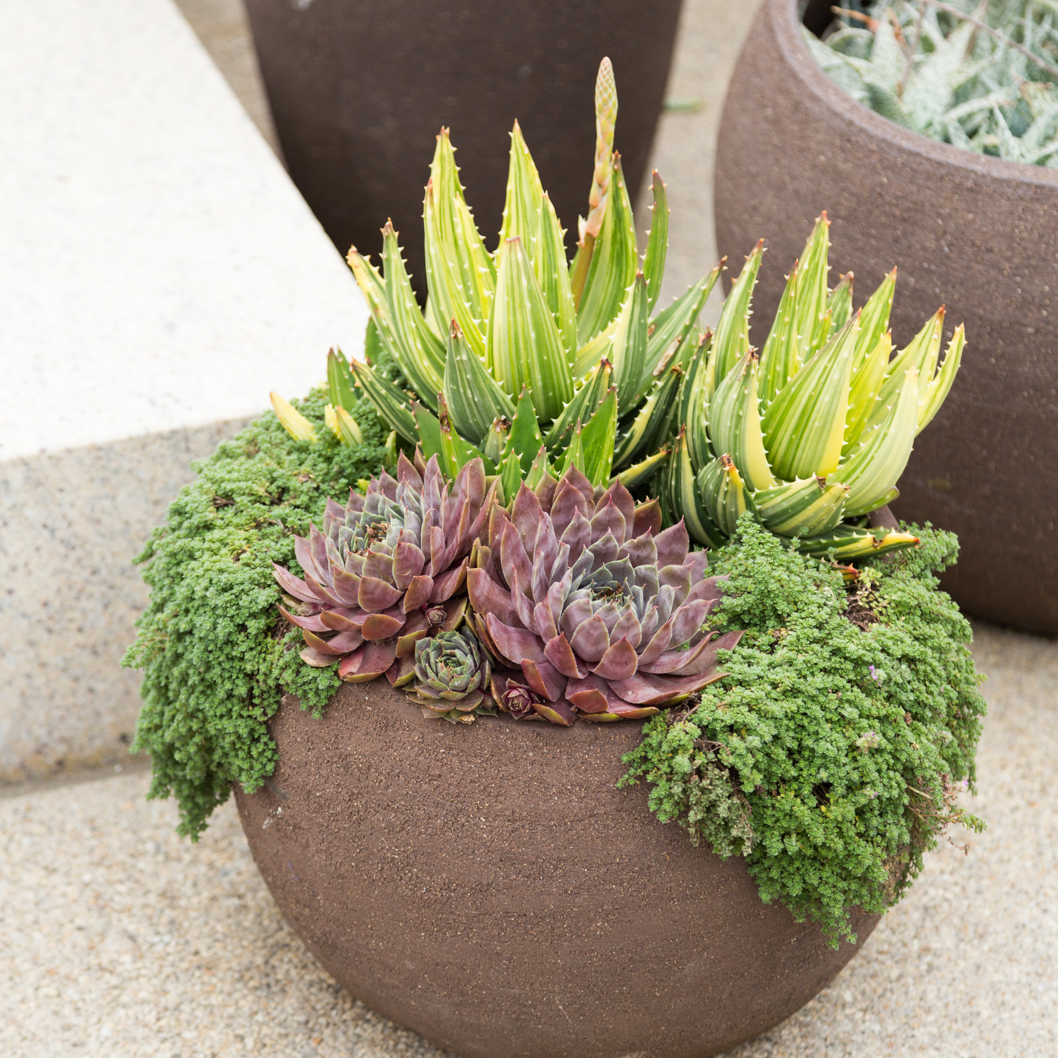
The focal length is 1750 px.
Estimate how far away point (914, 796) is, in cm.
95.6
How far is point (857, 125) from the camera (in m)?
1.257
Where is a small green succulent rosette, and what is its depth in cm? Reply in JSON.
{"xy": [452, 677], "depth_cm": 93.2}
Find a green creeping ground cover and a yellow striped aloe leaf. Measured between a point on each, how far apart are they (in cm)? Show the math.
Green creeping ground cover: at (234, 606), depth: about 99.7 cm
Yellow striped aloe leaf: at (459, 234), depth: about 105.0 cm
Offset across the image: about 25.5 cm
Depth offset = 105.0 - 99.7 = 5.3 cm
Straight-line distance = sqrt(offset across the image^2 + depth offset^2) = sqrt(25.5^2 + 5.3^2) = 26.0 cm
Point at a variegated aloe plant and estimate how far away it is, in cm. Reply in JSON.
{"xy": [531, 329], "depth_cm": 100.4}
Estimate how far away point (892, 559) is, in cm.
105.1
